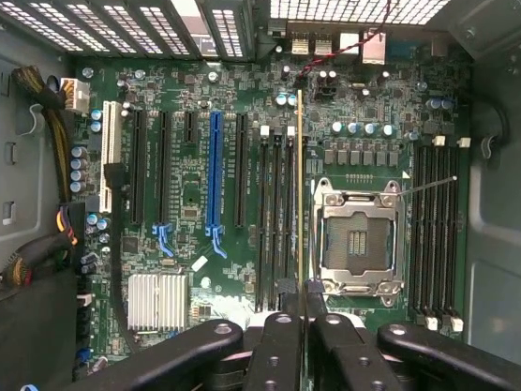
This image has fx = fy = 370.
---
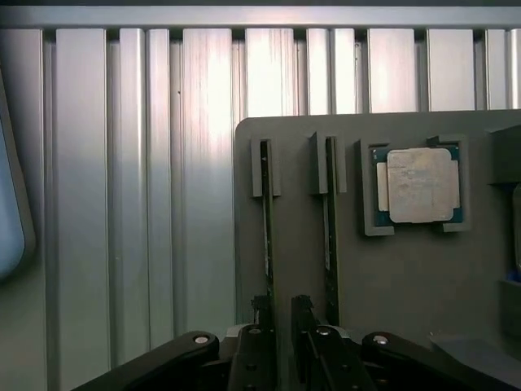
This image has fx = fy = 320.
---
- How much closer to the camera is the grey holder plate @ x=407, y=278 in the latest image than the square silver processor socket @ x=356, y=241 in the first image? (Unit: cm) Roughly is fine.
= 10
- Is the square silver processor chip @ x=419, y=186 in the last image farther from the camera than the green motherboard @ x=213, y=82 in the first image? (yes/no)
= No
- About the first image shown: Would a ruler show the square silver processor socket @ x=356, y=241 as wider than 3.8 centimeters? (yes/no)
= Yes
